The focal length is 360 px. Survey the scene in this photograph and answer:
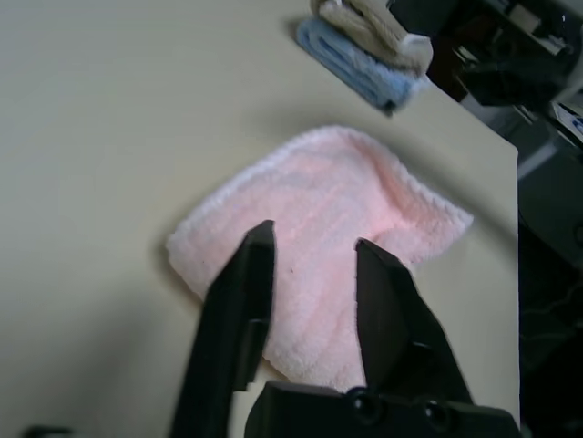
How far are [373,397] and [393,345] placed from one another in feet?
0.086

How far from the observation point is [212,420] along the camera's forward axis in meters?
0.059

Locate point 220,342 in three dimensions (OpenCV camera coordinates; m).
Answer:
(-0.014, 0.025, 0.073)

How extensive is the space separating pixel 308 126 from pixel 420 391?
317mm

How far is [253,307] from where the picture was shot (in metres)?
0.085

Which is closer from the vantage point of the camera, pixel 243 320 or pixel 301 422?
pixel 301 422

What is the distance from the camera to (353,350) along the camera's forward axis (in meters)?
0.227

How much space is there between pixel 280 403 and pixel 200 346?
0.023 m

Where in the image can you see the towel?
(319, 227)

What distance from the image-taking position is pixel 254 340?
0.085 meters

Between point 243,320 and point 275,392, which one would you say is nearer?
point 275,392

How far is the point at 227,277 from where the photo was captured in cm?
9.3

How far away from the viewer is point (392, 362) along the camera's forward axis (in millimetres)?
83

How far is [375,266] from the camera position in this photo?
11.1cm

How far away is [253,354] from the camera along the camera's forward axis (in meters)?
0.086

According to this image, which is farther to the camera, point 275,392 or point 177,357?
point 177,357

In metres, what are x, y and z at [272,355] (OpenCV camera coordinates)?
(-0.011, 0.076, 0.205)
